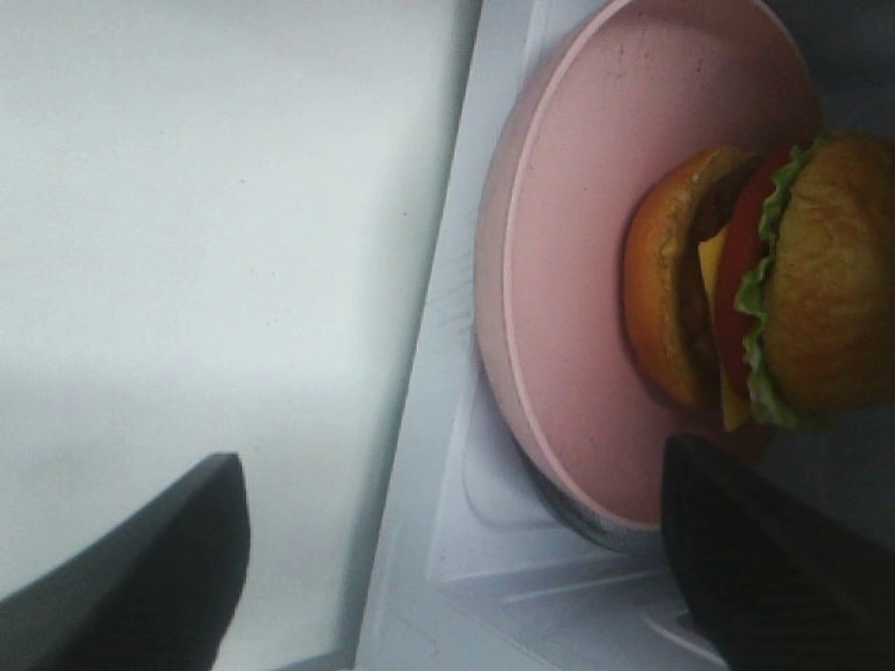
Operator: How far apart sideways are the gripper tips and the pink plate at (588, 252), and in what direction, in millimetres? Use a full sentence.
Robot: The side-to-side move that centers the gripper on the pink plate at (588, 252) is 55 mm to the right.
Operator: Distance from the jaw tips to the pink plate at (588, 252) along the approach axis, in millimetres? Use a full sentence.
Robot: The fingertips would come level with the pink plate at (588, 252) after a forward move of 170 mm.
